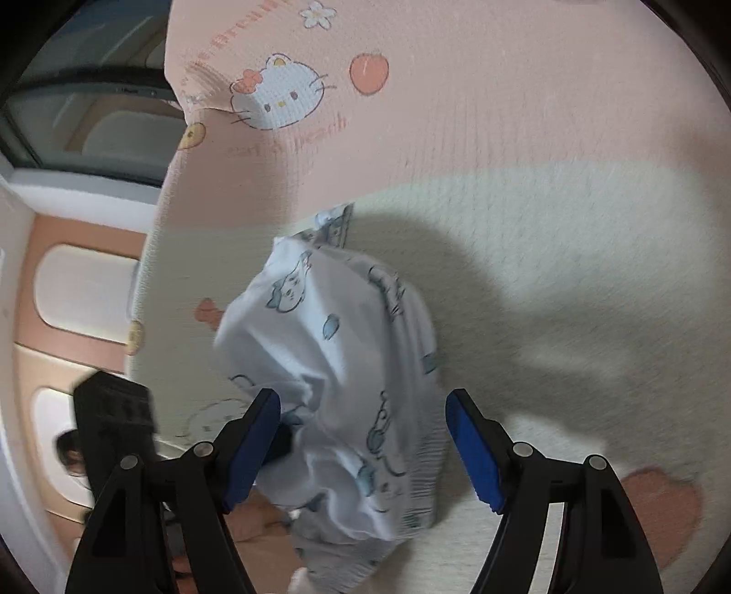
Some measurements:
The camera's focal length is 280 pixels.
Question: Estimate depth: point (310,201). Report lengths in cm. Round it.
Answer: About 39 cm

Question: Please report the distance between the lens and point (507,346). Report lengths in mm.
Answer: About 137 mm

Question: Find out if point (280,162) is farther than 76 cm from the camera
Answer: No

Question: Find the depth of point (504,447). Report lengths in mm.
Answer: About 74 mm

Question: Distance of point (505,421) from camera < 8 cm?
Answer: No

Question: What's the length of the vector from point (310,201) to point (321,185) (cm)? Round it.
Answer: About 3 cm

